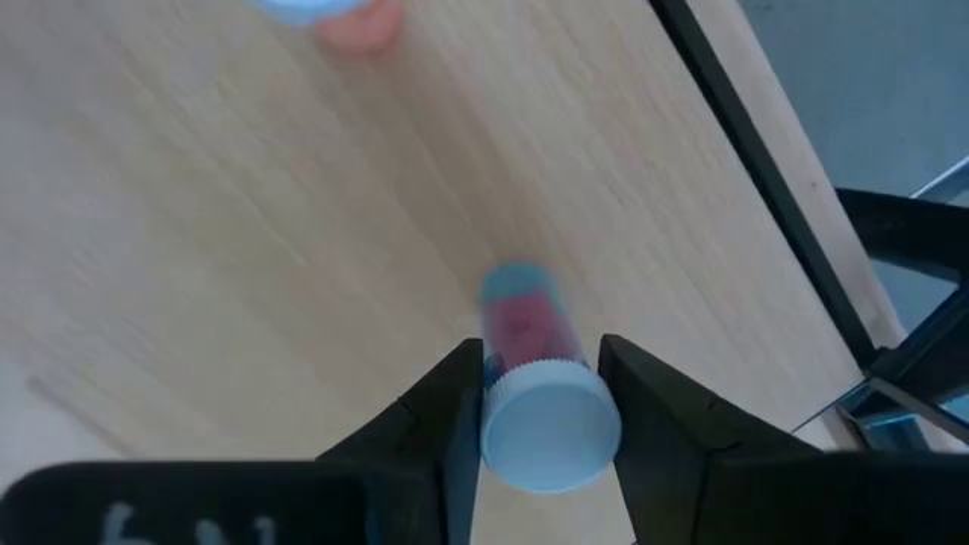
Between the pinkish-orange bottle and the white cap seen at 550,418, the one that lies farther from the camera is the pinkish-orange bottle.
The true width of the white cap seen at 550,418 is 2.4 centimetres.
